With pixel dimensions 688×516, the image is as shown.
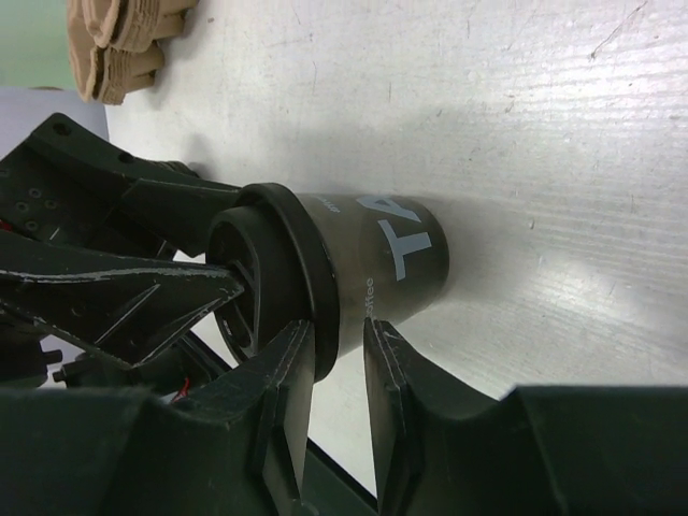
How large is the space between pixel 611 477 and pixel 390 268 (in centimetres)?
14.9

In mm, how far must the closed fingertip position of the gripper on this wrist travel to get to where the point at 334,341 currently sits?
12

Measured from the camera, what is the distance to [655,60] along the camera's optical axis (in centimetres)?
14.1

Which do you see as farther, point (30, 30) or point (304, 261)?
point (30, 30)

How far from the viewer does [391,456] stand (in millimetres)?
79

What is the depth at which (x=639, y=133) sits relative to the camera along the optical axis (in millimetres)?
148

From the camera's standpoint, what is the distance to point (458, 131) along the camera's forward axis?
0.20m

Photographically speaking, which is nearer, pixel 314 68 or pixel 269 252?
pixel 269 252

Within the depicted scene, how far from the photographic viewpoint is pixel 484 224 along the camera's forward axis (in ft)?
0.66

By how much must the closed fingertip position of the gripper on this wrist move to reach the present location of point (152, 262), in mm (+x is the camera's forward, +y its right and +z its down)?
(23, -75, -16)

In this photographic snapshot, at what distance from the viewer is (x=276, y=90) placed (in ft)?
1.01

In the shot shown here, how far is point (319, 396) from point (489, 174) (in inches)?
8.89

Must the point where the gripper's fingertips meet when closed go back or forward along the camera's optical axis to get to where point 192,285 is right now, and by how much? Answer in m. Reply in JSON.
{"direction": "forward", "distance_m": 0.027}

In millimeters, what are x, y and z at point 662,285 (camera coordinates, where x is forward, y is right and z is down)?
(150, 115, 10)

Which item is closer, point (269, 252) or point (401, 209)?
point (269, 252)

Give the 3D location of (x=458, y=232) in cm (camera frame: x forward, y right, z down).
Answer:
(21.2, 5.9, -1.2)

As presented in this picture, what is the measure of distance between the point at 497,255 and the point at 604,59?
88mm

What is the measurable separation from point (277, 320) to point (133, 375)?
45.4 centimetres

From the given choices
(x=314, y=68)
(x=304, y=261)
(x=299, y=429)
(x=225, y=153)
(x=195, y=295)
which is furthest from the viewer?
(x=225, y=153)

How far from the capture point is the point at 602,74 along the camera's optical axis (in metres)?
0.15

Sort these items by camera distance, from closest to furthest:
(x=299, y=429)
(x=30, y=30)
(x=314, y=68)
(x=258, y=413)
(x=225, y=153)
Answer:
(x=258, y=413)
(x=299, y=429)
(x=314, y=68)
(x=225, y=153)
(x=30, y=30)

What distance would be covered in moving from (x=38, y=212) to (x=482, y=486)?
0.744 feet

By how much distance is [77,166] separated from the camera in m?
0.20

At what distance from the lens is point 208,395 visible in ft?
0.26

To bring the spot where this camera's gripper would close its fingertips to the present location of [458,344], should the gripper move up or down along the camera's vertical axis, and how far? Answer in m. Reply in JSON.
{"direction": "down", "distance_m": 0.028}

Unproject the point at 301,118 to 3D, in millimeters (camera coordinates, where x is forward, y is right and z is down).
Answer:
(292, -28, -95)

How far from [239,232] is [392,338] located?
73 millimetres
